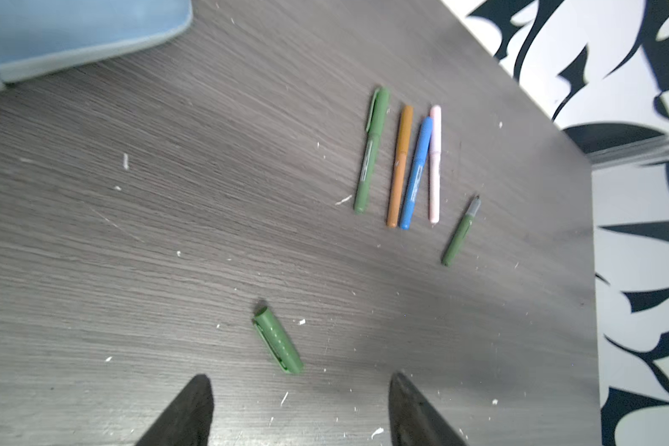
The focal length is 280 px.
In the left-right direction, the orange-brown pen at pixel (402, 144) is displaced from the claw by 4.9 inches right.
Relative to the end effector, the pale pink pen at pixel (436, 108) falls on the right.
From the end effector fingertips to the green pen cap at pixel (267, 324) it is 5.0 inches.
For the fingertips to be even with the orange-brown pen at pixel (402, 144), the arm must advance 10.6 inches.
In the gripper's forward direction, the gap from the tips to the pale pink pen at pixel (436, 108) measures 13.0 inches.
